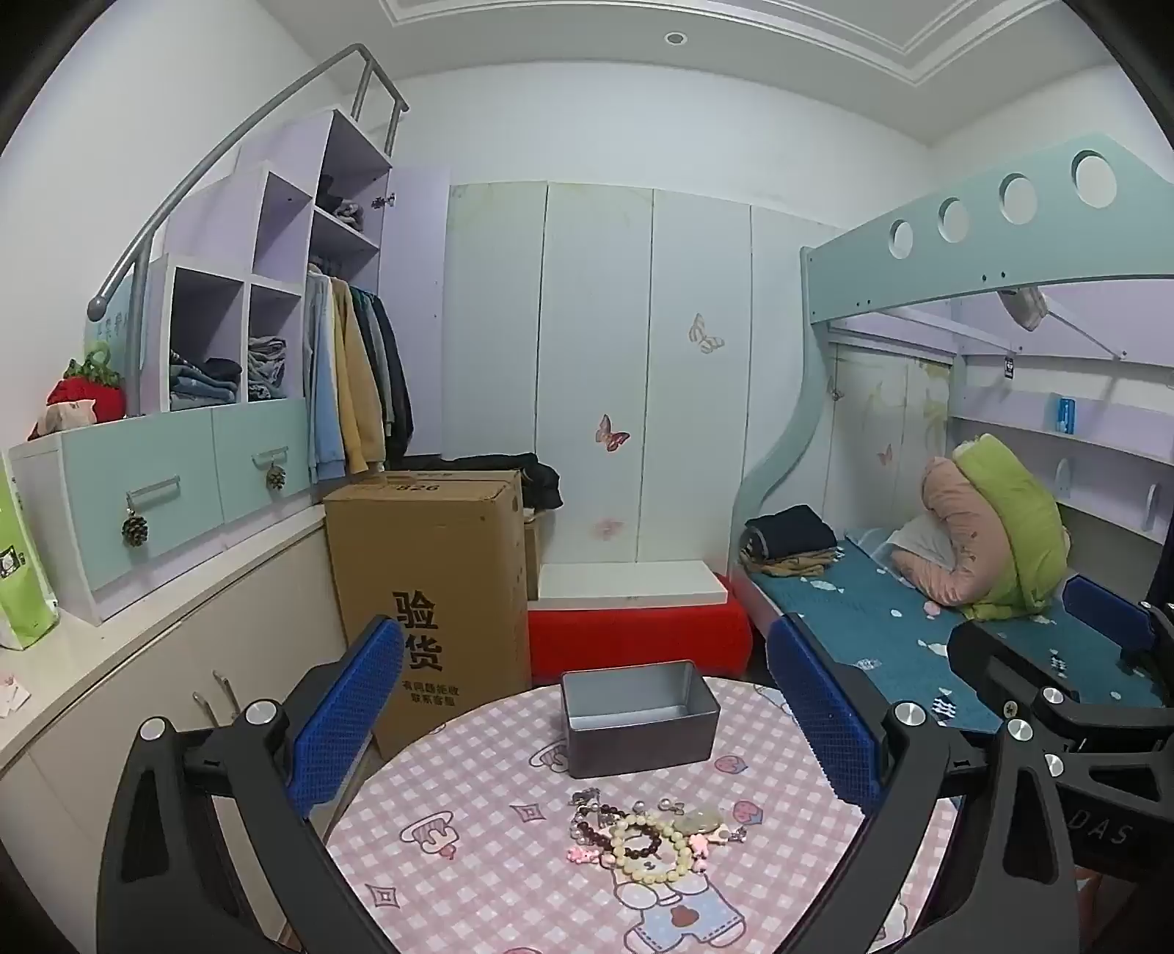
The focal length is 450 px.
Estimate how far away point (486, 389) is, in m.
1.62
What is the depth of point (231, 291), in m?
0.70
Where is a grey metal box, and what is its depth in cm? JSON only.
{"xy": [658, 707], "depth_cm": 47.7}
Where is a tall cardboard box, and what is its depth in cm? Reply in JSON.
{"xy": [430, 551], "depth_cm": 96.6}
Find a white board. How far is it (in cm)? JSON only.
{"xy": [596, 256], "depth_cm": 153.1}
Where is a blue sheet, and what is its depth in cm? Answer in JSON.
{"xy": [870, 621], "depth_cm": 114.4}
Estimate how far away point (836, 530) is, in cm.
179.1
